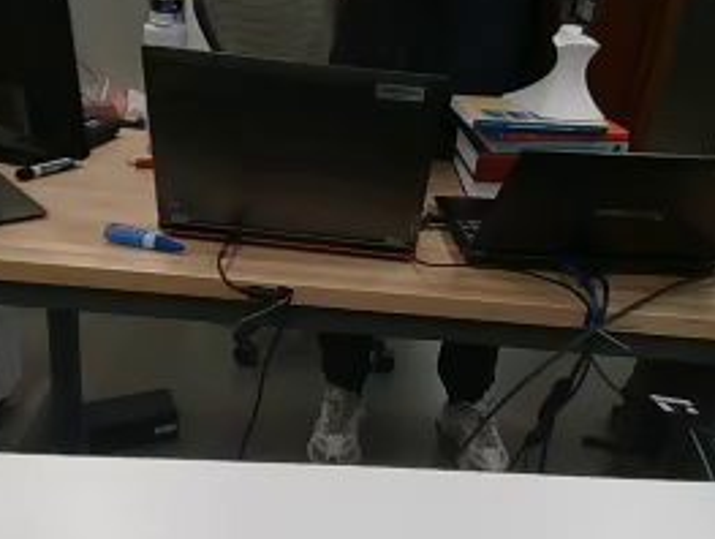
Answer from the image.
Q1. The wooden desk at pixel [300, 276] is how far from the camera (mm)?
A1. 1077 millimetres

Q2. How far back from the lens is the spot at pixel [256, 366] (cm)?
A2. 228.0 centimetres

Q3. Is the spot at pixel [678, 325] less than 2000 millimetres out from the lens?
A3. Yes

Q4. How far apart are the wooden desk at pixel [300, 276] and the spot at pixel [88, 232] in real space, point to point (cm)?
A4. 30.4 centimetres

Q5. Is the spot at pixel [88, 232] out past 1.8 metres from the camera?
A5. No

